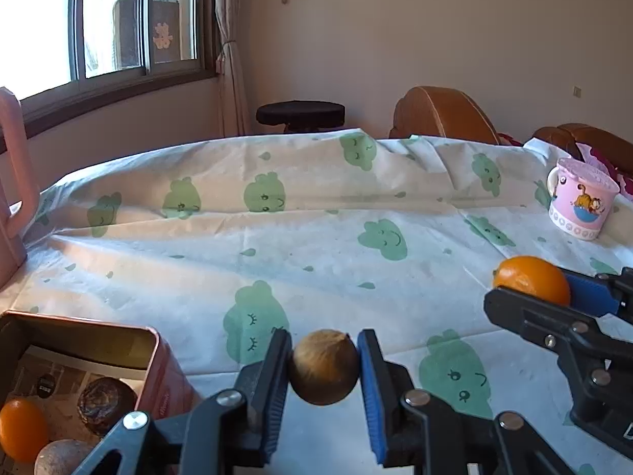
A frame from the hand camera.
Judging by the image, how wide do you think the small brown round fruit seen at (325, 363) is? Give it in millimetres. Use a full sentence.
The small brown round fruit seen at (325, 363) is approximately 25 mm in width.
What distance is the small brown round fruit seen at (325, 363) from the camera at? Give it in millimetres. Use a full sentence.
The z-distance from the camera to the small brown round fruit seen at (325, 363) is 99 mm.
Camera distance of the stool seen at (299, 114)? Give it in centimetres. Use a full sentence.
The z-distance from the camera to the stool seen at (299, 114) is 180.4 cm.
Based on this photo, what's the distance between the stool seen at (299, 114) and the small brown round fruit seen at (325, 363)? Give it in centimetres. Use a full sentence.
The direct distance between the stool seen at (299, 114) and the small brown round fruit seen at (325, 363) works out to 195.5 cm.
